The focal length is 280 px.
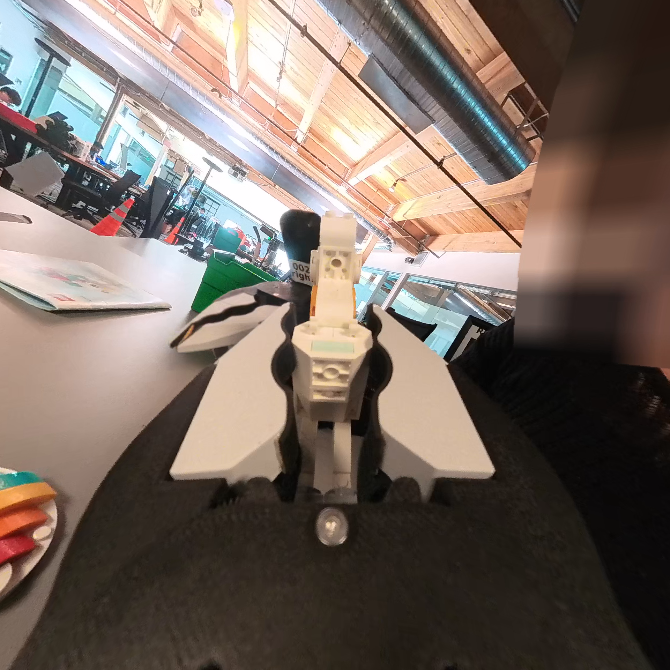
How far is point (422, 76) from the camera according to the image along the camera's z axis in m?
2.021

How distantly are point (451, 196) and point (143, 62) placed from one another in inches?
204.94

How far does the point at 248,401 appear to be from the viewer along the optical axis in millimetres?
80

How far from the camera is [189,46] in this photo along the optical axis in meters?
4.378

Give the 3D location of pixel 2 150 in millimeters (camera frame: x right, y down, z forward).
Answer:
(-4198, -2331, 3547)

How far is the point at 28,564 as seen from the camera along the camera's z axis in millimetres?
97

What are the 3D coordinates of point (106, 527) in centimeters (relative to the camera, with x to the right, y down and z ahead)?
(-4.3, 3.6, 5.3)

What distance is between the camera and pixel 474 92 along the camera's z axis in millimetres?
2081

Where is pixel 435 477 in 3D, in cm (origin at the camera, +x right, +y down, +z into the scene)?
(2.2, 3.2, 6.3)

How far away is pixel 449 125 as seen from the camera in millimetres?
2283

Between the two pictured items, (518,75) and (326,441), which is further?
(518,75)

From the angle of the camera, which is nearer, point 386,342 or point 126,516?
point 126,516

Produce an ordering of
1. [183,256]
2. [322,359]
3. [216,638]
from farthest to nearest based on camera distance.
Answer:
[183,256], [322,359], [216,638]

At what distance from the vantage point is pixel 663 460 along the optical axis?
7.04 inches

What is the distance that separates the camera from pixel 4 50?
161.22 inches

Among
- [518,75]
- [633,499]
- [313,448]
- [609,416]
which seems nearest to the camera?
[313,448]

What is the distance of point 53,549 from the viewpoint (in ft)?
0.351

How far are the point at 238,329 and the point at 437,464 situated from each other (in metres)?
0.203

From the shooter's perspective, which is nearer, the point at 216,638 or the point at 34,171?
the point at 216,638

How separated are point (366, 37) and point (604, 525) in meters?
2.795

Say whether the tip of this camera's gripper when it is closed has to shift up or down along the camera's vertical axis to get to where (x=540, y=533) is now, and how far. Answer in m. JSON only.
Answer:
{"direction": "down", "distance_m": 0.053}

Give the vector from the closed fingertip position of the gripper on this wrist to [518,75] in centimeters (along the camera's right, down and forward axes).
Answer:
(144.6, -202.7, 206.0)

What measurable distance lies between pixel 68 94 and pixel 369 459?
7.245 meters

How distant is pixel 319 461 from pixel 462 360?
1.094 feet

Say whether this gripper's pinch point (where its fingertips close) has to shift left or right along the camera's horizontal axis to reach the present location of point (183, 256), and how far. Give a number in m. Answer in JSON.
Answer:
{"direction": "left", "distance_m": 0.512}

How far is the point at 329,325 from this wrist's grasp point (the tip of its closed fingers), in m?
0.034

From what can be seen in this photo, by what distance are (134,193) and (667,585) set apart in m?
5.556
